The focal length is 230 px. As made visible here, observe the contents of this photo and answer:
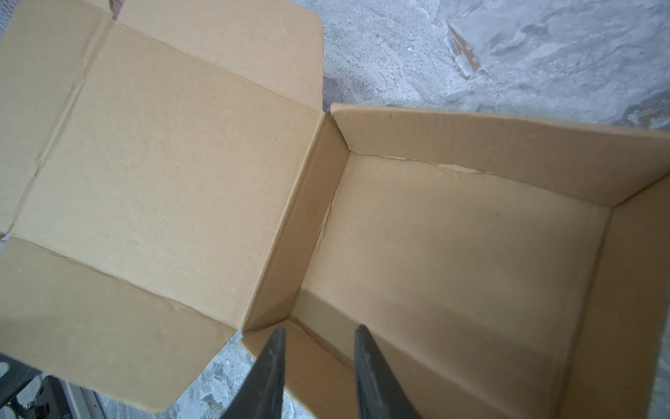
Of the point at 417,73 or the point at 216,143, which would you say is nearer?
the point at 216,143

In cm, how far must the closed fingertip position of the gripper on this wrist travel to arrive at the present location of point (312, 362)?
7.1

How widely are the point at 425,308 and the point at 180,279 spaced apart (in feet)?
0.486

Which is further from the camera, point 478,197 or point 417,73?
point 417,73

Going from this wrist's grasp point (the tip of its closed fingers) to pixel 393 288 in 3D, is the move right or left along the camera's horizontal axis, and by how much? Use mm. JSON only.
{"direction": "right", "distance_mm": 51}

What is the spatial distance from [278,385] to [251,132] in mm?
124

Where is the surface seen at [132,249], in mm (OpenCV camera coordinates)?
(-106, 24, 134)

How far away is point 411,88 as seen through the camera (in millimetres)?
189

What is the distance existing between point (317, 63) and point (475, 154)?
0.110 m

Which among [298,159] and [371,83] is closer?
[298,159]

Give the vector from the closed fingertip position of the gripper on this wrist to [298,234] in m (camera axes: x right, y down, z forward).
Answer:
(-0.013, -0.031, 0.069)

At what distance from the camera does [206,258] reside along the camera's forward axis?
0.139 meters

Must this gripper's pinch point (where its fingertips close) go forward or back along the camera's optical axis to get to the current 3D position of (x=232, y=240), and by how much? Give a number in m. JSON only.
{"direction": "forward", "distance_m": 0.047}

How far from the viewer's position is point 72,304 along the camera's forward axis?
12.5 cm

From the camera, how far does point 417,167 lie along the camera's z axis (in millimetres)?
171

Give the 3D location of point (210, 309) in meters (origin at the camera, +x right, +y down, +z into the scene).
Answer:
(-0.063, 0.058, 0.137)

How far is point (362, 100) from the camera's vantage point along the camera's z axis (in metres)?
0.207

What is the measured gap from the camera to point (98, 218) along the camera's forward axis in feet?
0.437

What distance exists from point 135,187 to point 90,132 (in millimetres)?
39

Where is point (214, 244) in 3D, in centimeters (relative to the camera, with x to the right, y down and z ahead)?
(-6.2, 2.2, 14.0)

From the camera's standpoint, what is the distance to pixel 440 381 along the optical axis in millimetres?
134

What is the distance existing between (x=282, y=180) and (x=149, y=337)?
0.364 feet

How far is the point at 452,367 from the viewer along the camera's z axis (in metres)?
0.132

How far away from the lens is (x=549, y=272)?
0.124 metres

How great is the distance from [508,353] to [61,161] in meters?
0.265
